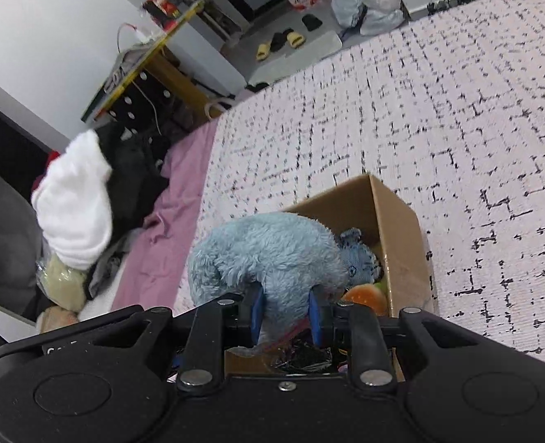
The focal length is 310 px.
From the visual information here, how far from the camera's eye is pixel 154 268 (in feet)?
1.92

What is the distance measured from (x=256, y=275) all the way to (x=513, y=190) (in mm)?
255

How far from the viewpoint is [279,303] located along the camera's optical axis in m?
0.13

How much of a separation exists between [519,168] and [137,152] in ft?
2.66

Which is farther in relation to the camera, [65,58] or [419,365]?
[65,58]

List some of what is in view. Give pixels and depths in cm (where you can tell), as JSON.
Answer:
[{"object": "small blue-grey toy", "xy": [357, 252], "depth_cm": 27.0}, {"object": "orange soft toy", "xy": [364, 297]}, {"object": "floor", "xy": [282, 57], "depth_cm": 179.4}, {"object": "plush", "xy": [270, 257], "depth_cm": 13.5}]

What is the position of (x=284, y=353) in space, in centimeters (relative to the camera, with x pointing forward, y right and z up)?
(24.6, 0.9, -11.3)

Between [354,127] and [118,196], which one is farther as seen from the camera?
[118,196]

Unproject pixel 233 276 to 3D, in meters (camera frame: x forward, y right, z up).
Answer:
(0.139, -0.018, -0.025)

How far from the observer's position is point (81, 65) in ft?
4.35

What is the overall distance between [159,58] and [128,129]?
2.323 feet

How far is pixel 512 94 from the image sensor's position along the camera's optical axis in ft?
0.84

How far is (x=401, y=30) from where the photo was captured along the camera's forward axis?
1.451 feet

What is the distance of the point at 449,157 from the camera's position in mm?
286

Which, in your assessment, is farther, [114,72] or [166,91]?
[166,91]

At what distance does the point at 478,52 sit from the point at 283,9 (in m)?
2.77

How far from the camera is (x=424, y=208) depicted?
0.28 meters

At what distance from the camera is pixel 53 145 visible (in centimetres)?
141.5
